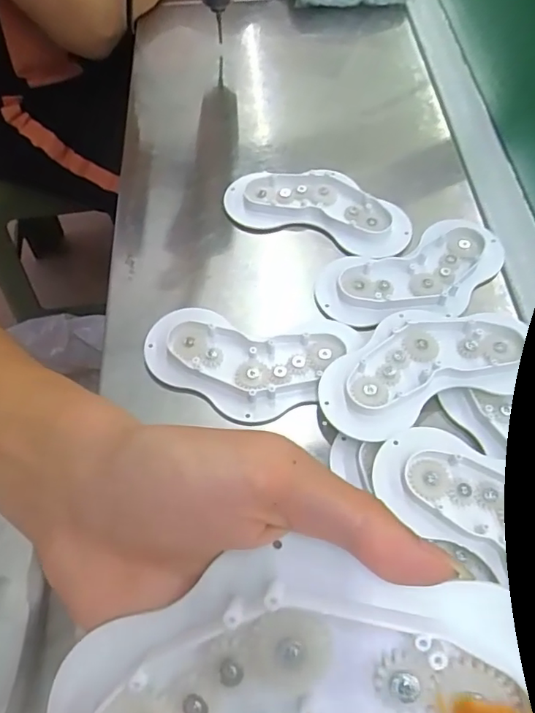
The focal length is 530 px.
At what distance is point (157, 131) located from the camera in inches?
25.15

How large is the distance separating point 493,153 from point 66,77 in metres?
0.539

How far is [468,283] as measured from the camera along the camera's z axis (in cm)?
38.8

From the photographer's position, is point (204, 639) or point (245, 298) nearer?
point (204, 639)

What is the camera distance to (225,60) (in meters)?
0.547

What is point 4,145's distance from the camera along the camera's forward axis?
72.9cm

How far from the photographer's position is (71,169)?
28.65 inches

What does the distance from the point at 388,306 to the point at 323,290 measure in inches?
1.88

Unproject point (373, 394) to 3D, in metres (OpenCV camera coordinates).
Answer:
(0.066, 0.023, 0.329)

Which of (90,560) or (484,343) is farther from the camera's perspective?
(484,343)

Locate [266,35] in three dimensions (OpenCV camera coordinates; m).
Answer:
(-0.001, -0.377, 0.623)

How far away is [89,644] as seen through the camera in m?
0.164

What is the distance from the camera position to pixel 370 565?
14.9cm

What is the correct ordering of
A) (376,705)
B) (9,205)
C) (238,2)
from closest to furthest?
(376,705)
(238,2)
(9,205)

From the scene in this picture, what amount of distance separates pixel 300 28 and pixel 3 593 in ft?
2.041

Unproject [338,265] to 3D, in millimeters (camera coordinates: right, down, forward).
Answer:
(53, -68, 398)

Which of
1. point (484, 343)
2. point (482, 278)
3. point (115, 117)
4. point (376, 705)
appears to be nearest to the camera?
point (376, 705)

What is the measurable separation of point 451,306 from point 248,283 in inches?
5.88

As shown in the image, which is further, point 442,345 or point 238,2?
point 238,2

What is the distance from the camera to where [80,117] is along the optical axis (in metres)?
0.688

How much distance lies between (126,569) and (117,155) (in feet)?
2.138

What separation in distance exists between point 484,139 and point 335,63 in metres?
0.215

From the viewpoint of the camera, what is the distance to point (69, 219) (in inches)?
49.83
